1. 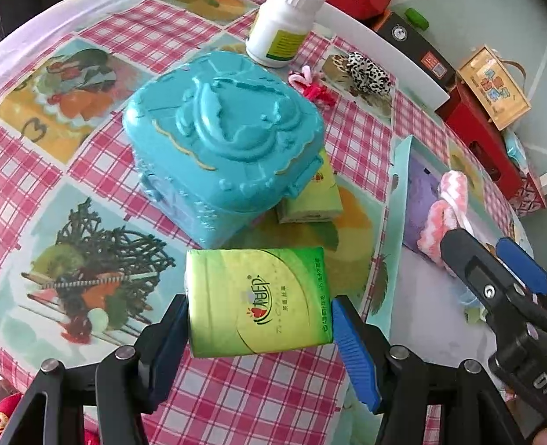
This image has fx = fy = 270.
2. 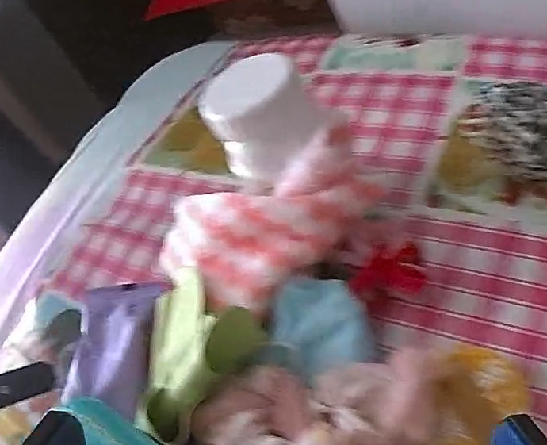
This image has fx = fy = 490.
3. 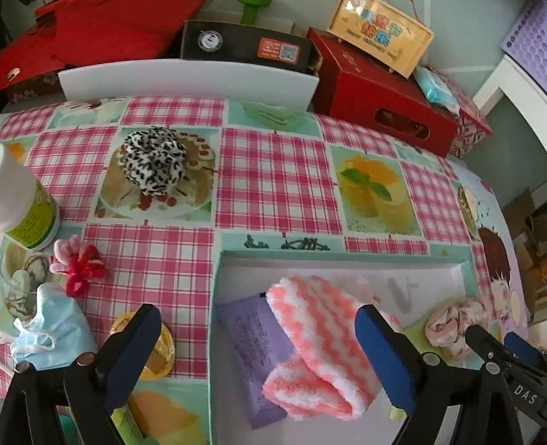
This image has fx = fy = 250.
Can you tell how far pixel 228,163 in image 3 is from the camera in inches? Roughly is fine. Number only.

10

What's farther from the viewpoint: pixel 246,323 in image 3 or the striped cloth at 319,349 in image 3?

pixel 246,323 in image 3

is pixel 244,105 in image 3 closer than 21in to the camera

Yes

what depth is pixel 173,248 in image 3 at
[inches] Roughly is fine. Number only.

8

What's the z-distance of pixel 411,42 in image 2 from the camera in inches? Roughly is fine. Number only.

14

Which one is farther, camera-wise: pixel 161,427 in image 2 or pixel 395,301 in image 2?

pixel 395,301 in image 2

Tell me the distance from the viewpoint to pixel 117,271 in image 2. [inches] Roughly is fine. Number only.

13

